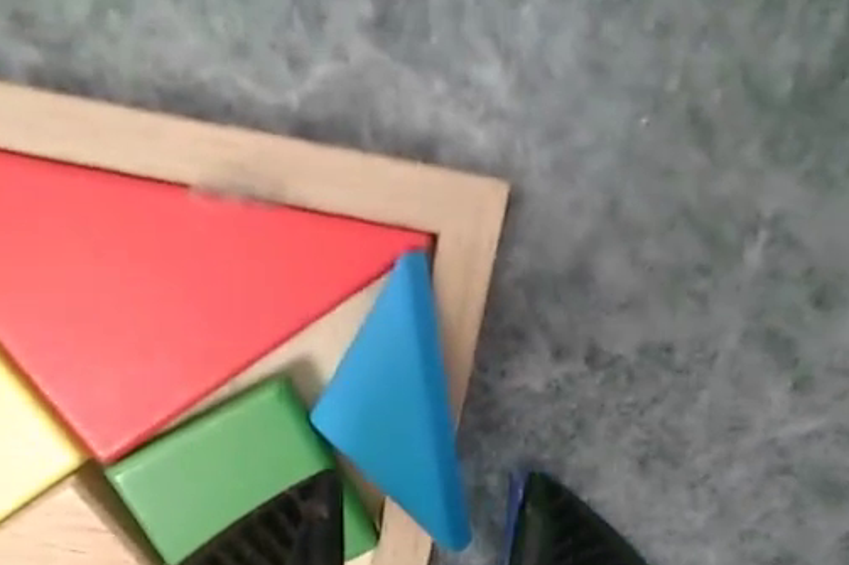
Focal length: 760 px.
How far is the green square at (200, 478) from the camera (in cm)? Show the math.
Physical size ~ 3.6 cm
Endpoints: (136, 519), (306, 413)
Size in the image = sqrt((306 - 136)**2 + (519 - 413)**2) = 200 px
Distance from the camera = focal length * physical size / size in the image = 760 * 3.6 / 200 = 13.7 cm
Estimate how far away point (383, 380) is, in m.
0.120
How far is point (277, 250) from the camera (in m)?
0.122
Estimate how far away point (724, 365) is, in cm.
13.8
